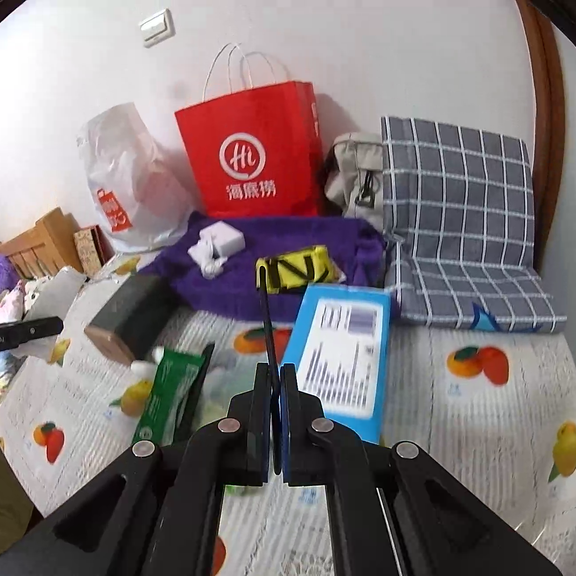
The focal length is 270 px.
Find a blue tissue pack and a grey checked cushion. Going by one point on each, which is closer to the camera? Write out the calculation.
Blue tissue pack: pixel (337, 347), depth ≈ 22.5 cm
Grey checked cushion: pixel (458, 188), depth ≈ 30.1 cm
Comparison: 22.5 < 30.1
Closer to the camera: blue tissue pack
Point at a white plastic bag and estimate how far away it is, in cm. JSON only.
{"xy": [142, 207], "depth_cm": 45.9}
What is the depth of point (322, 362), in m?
0.217
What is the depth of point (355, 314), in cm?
24.8
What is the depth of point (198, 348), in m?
0.332
